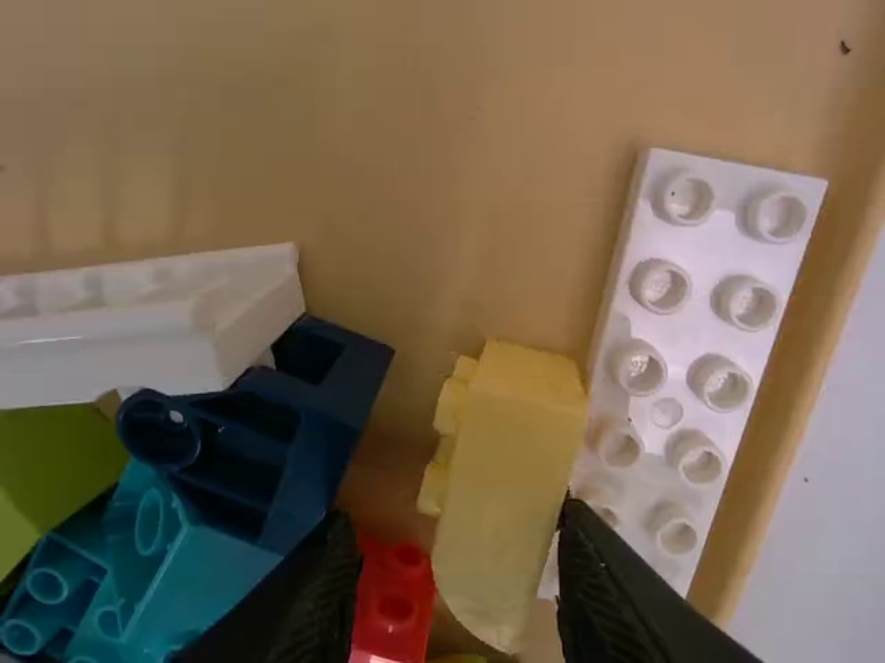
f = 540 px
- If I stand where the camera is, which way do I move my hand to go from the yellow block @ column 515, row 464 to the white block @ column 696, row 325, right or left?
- right
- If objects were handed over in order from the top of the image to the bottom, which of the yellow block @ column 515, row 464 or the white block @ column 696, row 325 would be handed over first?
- the white block
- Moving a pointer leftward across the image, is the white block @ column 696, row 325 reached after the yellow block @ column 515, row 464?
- no
